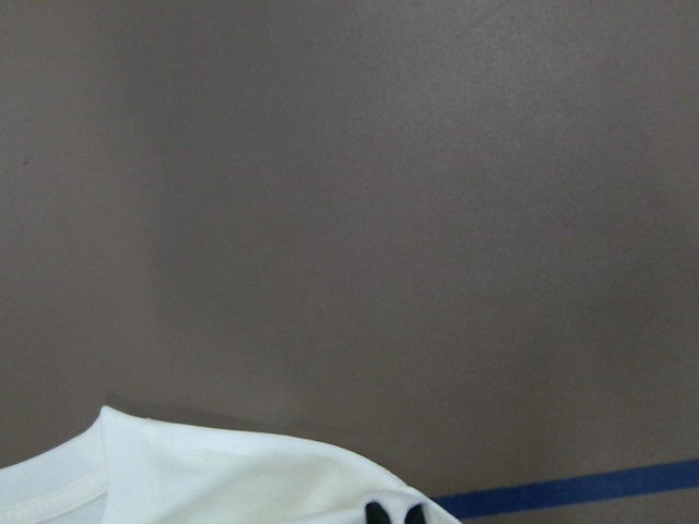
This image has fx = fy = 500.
Camera-to-spot at pixel (433, 169) range? No need to be exact. Spell it out. Answer: Twenty-one centimetres.
How far does the camera sit from the spot at pixel (410, 236)? No need to be exact. Spell it out. Answer: Twenty-one centimetres.
the depth at the spot at pixel (646, 57)? No need to be exact. Spell it out. Answer: Twenty centimetres.
please estimate depth for the spot at pixel (620, 157)
No need to be exact. Spell it out. Answer: Twenty centimetres.
More than 10 centimetres between the camera and the spot at pixel (33, 409)? Answer: Yes.
Need depth of the spot at pixel (226, 153) from the camera. No need to be exact. Spell it out. Answer: Twenty-three centimetres.
What's the z-distance of the spot at pixel (281, 502) from the camera? No need to be exact. Spell it out. Answer: Twenty-one centimetres.
how far apart the spot at pixel (226, 153) and the spot at pixel (281, 502)
No need to be exact. Spell it out. Answer: Fifteen centimetres.
